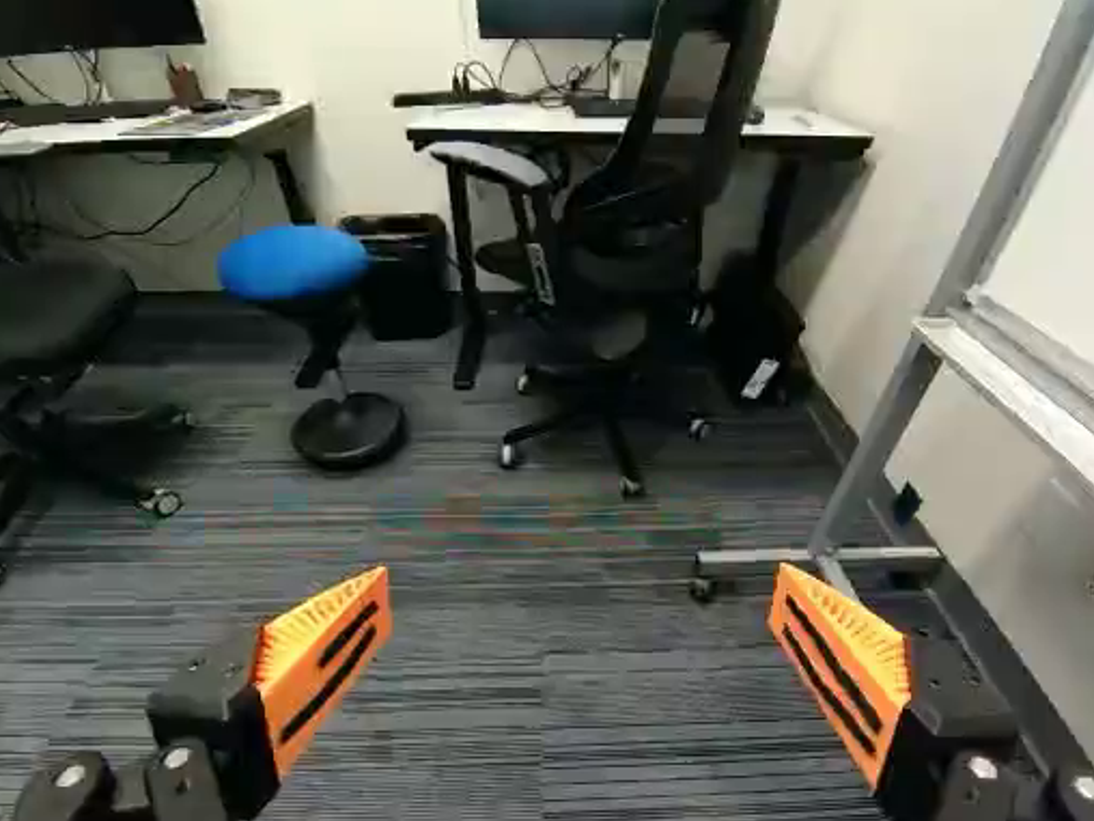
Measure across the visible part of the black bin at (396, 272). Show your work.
Physical span ≈ 44.7 cm
Opposite edges: (393, 216), (400, 338)
Apparent span = √((400 − 393)² + (338 − 216)²) = 122 px
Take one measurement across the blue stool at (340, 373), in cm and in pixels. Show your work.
Physical span ≈ 62.3 cm
Opposite edges: (275, 226), (379, 460)
Apparent span = √((379 − 275)² + (460 − 226)²) = 256 px
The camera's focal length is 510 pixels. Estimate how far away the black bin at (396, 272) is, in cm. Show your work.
Distance = focal length × physical span ÷ apparent span = 510 × 44.7 ÷ 122 = 186.9 cm
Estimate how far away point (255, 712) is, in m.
0.11
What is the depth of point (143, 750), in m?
0.91
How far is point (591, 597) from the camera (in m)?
1.17
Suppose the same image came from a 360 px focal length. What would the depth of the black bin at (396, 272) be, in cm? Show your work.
Distance = focal length × physical span ÷ apparent span = 360 × 44.7 ÷ 122 = 131.9 cm
